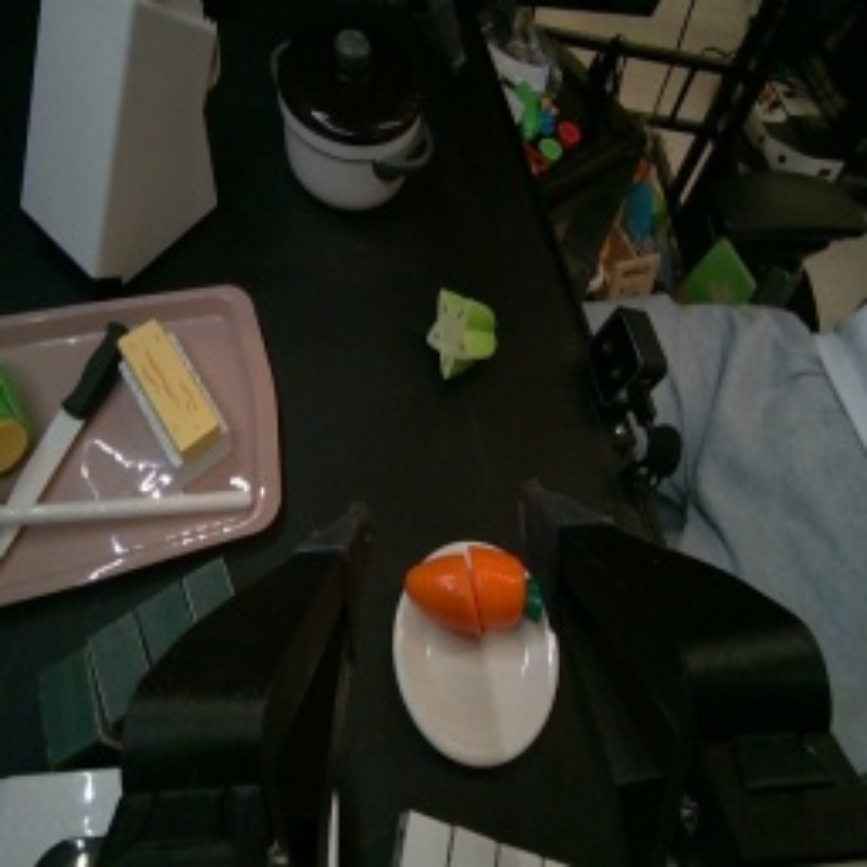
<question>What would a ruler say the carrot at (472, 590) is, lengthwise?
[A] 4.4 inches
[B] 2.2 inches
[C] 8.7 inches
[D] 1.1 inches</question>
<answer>[B]</answer>
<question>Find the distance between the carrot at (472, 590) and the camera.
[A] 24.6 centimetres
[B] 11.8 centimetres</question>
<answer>[A]</answer>
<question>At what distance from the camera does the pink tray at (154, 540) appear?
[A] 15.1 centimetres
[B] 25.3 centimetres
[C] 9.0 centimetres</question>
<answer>[B]</answer>
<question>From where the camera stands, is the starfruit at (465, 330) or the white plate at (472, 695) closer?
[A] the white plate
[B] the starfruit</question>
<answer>[A]</answer>
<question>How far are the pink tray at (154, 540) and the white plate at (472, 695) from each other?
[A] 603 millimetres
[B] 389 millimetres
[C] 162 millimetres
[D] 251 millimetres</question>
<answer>[C]</answer>
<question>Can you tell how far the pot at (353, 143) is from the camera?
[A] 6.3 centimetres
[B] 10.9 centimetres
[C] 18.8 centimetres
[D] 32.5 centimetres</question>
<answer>[D]</answer>
